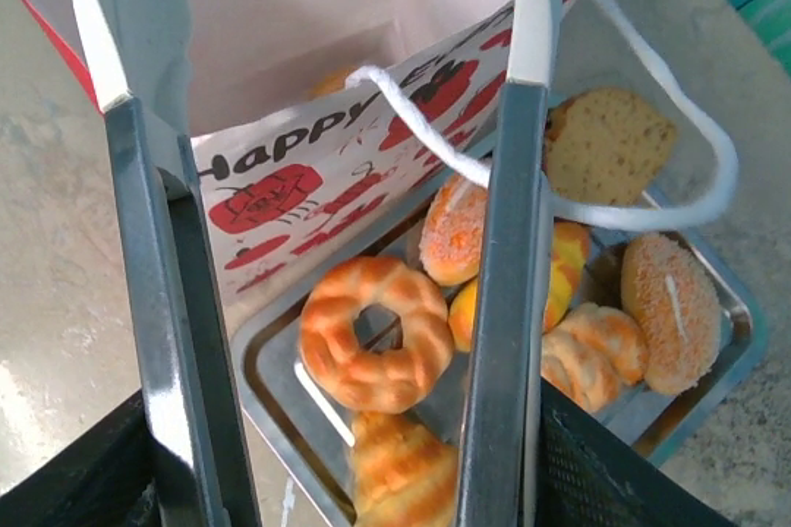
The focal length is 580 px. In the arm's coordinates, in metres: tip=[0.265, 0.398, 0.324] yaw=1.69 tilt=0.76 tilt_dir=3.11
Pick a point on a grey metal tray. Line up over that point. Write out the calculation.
Grey metal tray: at (270, 371)
Spot straight below the gripper: (282, 375)
Gap right in the image ≈ -0.009 m
Gap up in the image ≈ 0.003 m
Image right, in the arm's axes = (cos(yaw), sin(yaw)) = (cos(1.69), sin(1.69)) = (-0.119, 0.993)
Image up, in the arm's axes = (-sin(yaw), cos(yaw)) = (-0.993, -0.119)
Move = gap right × image right + gap up × image up = -0.009 × (-0.119, 0.993) + 0.003 × (-0.993, -0.119) = (-0.002, -0.009) m
Target = tip + move = (0.265, 0.398) + (-0.002, -0.009) = (0.263, 0.389) m
Distance to move = √((-0.002)² + (-0.009)²) = 0.009 m
Lined up before the move (within 0.02 m)? 0.009 < 0.02, so yes
